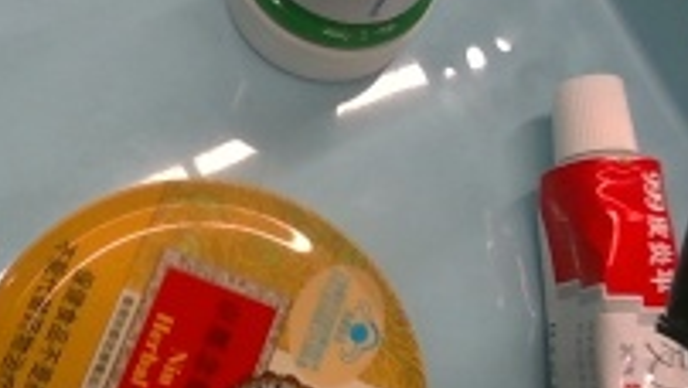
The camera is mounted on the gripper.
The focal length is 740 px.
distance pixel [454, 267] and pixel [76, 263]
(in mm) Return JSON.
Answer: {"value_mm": 74}
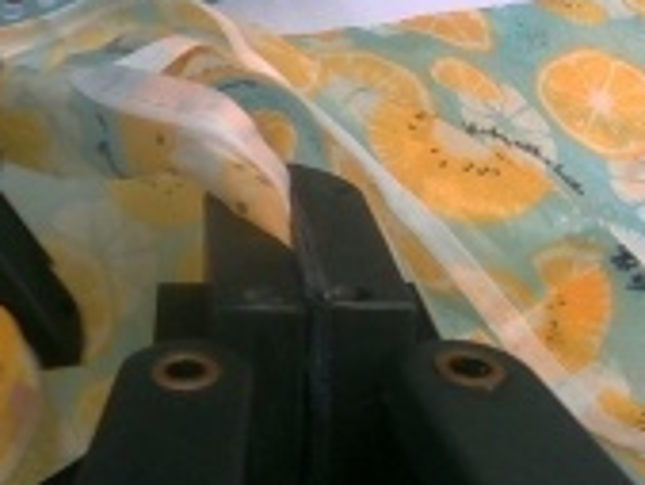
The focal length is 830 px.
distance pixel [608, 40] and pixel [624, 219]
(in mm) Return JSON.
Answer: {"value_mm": 87}
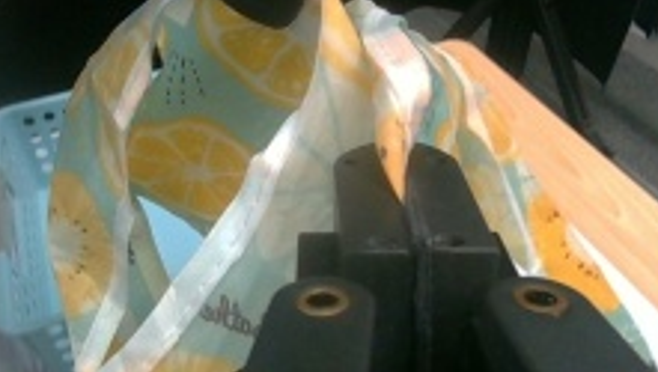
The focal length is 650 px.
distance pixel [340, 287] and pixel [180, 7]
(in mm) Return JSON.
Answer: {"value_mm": 116}
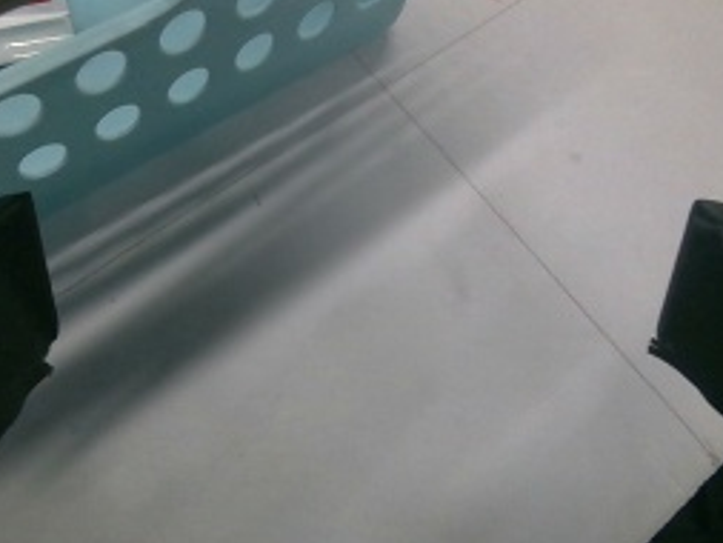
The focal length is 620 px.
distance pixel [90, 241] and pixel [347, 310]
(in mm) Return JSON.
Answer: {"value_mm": 56}
